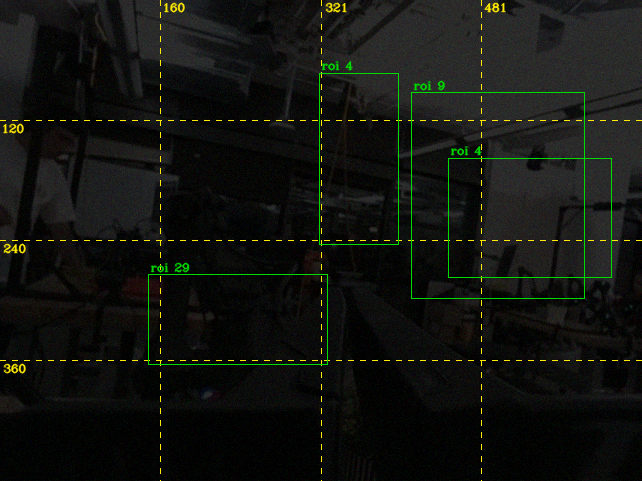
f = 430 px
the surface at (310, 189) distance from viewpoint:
5.05 metres
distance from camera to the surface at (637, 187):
4.81 metres
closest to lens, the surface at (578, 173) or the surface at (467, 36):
the surface at (467, 36)
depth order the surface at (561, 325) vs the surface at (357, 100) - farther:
the surface at (357, 100)
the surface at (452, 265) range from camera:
5.35 metres
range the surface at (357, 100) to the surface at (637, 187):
3.22 metres
